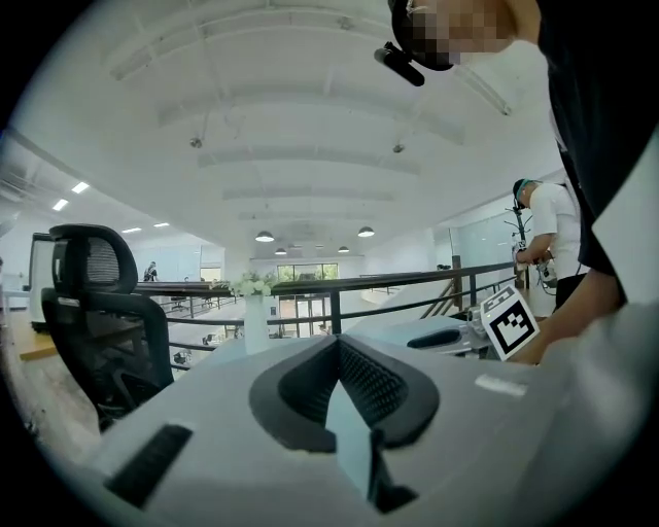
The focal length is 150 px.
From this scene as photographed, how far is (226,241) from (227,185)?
5.746 feet

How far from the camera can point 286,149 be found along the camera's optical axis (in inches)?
111.68

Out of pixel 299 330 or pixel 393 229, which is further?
pixel 299 330

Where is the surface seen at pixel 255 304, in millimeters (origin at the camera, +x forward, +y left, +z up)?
(532, 295, -160)

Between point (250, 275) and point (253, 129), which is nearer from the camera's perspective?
point (250, 275)

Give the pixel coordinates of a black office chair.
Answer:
[97,308]

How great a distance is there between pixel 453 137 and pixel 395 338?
3.801m

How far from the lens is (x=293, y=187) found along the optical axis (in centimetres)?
420.0

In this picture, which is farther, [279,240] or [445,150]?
[279,240]

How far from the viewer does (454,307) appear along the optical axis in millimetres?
2908

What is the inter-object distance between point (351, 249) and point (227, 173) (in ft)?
17.205

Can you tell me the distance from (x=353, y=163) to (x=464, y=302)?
4152mm

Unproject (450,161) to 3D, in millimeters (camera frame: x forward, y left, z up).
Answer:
(2670, -2595, 2260)

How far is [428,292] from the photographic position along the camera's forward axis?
9.412 feet

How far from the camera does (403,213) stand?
4633mm

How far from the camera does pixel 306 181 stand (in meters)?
3.994

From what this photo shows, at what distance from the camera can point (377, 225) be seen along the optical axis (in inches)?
236.81

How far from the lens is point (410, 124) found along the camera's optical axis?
6.781 feet
